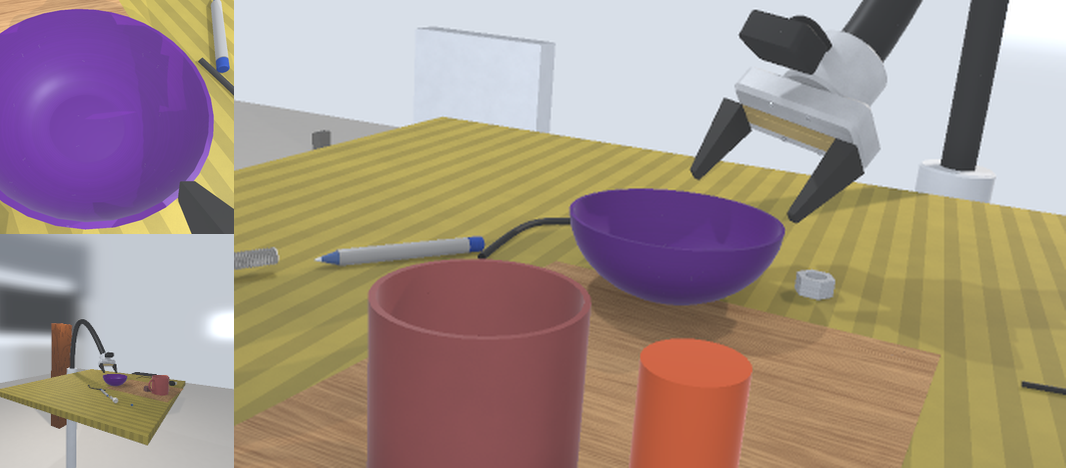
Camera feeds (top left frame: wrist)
(1) Which lies nearer to the arm's fingertips, the marker @ x=219, y=37 or the bowl @ x=84, y=118? Use a full sentence.
Solution: Comparing the marker @ x=219, y=37 with the bowl @ x=84, y=118, the fingertips are nearer to the bowl.
